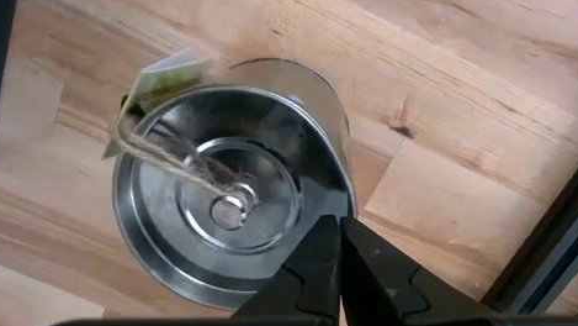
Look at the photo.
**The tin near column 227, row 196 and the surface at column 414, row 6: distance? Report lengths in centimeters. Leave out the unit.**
12.7

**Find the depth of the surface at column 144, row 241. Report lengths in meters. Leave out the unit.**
0.127

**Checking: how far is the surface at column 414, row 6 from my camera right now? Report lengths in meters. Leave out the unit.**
0.179

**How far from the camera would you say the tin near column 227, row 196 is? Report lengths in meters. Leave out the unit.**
0.116

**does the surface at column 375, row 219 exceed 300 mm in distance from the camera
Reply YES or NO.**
NO

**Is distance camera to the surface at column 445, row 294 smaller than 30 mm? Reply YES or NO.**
NO

